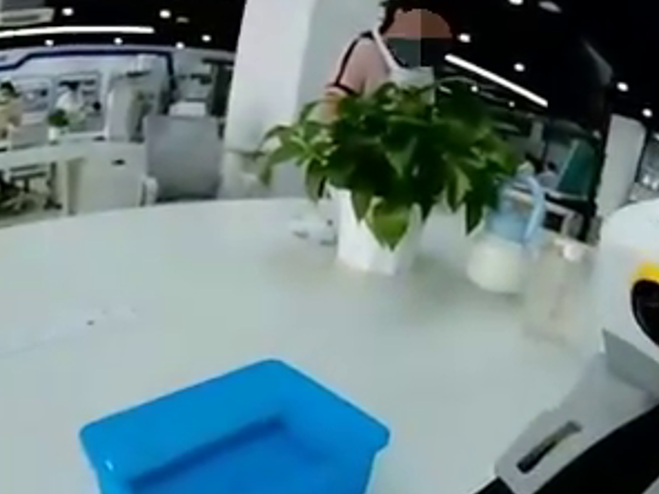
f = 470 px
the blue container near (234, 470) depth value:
1.0 ft.
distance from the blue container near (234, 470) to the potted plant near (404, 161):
1.5 ft.
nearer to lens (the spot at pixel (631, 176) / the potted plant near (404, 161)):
The potted plant near (404, 161).
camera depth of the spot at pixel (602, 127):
5.5 ft.
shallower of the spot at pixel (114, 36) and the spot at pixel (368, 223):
The spot at pixel (368, 223).
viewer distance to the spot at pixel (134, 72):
16.8 ft.
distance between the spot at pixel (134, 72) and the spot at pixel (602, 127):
16.9 ft.
